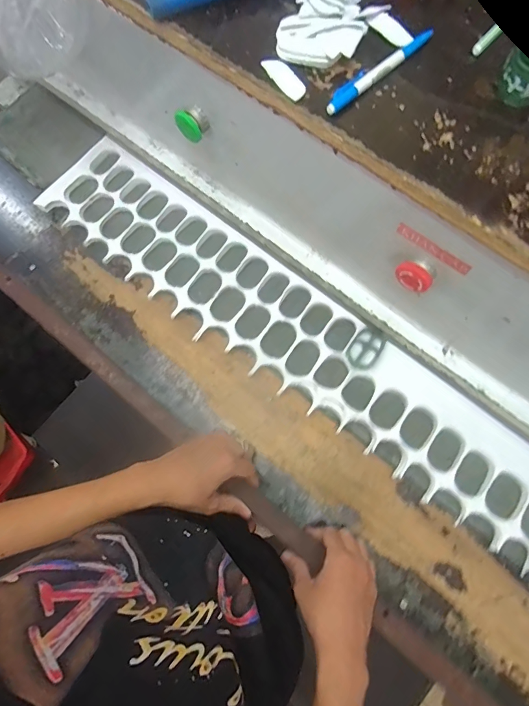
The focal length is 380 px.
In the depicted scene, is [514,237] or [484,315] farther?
[484,315]

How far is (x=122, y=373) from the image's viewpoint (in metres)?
0.564

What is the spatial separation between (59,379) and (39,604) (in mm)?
1533

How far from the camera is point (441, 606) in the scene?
1.606ft

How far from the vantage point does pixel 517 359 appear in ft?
1.816

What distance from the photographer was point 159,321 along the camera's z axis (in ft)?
1.996

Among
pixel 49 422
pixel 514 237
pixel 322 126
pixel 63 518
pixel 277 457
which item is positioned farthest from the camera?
pixel 49 422

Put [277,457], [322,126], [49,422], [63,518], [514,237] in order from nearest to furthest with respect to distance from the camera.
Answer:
[514,237], [322,126], [63,518], [277,457], [49,422]

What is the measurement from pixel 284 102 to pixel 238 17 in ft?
0.374

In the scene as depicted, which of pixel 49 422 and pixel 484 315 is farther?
pixel 49 422

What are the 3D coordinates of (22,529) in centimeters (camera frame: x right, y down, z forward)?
(-24.3, 17.7, 38.5)

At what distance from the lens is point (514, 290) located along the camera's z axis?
0.530 meters

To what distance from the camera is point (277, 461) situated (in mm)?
548

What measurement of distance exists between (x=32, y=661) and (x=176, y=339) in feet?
1.387

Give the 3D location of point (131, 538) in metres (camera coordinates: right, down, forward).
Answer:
(-0.129, 0.179, 0.371)

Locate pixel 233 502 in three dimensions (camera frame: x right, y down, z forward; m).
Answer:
(-0.039, 0.188, 0.483)

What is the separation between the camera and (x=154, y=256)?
2.051 feet

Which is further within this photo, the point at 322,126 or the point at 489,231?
the point at 322,126

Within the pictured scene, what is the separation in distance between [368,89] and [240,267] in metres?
0.310

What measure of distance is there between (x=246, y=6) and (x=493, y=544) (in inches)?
26.33

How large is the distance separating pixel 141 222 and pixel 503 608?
2.469 ft

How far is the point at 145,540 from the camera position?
1.243 feet

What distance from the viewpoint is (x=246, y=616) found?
1.252ft
